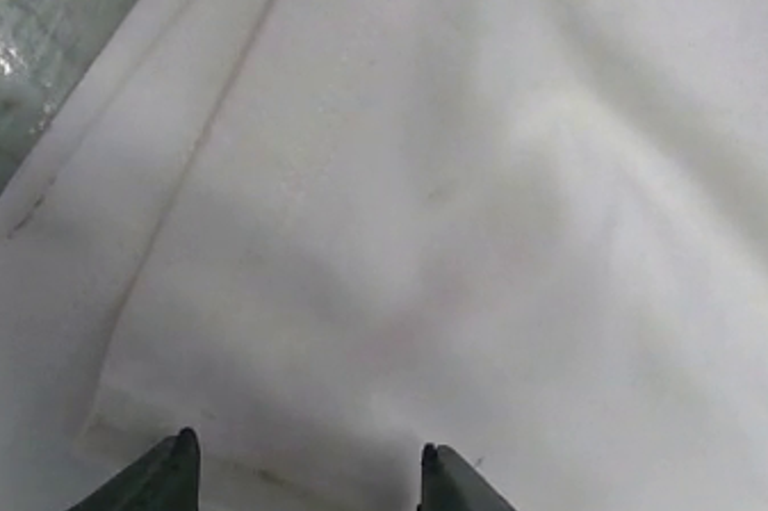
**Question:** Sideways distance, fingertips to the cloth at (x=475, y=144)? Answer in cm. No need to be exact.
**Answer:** right: 3 centimetres

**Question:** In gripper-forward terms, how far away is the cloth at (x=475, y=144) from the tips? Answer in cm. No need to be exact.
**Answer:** 6 centimetres

